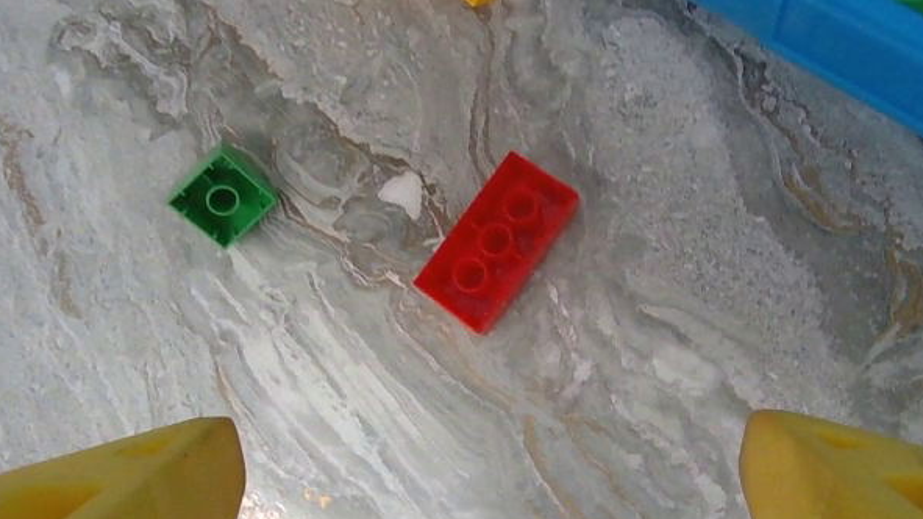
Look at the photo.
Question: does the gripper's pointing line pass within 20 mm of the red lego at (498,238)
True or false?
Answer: false

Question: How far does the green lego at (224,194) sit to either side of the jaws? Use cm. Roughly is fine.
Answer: left: 11 cm

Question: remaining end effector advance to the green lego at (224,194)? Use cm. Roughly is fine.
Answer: 17 cm

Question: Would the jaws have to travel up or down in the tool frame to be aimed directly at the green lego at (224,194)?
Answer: down

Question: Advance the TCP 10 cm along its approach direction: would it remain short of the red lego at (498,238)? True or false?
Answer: true

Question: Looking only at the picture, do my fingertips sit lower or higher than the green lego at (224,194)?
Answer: lower

